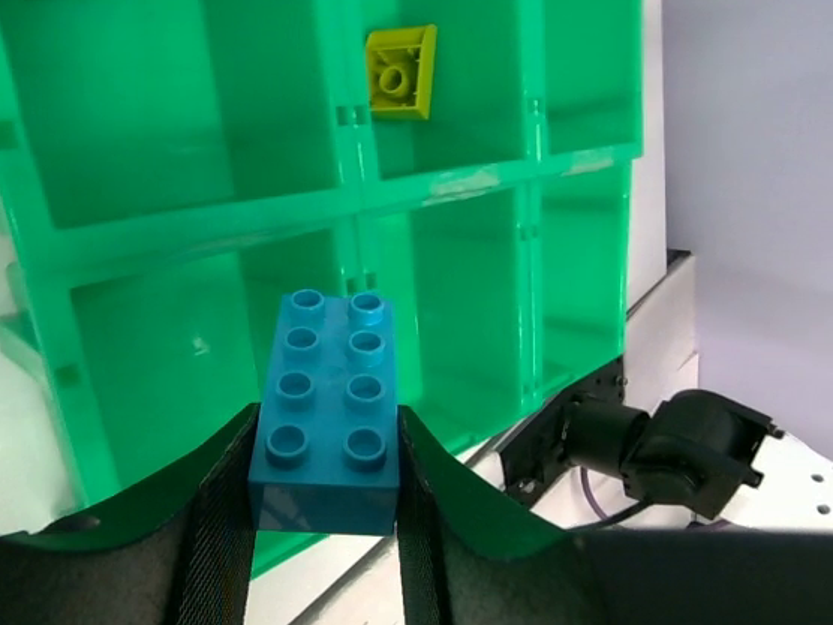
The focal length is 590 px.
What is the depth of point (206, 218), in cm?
18.5
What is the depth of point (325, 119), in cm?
20.9
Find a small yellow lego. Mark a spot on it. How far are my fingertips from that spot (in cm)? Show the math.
Where the fingertips would meet: at (328, 413), depth ≈ 14.9 cm
Small yellow lego: at (399, 51), depth ≈ 30.2 cm
Forward = object depth - fingertip depth = 30.2 - 14.9 = 15.3 cm
Right of the fingertips ≈ 3.1 cm
Down from the fingertips ≈ -16.9 cm
Distance = √(forward² + right² + down²) = √(15.3² + 3.1² + (-16.9)²) = 23.0 cm
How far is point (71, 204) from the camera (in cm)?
22.8
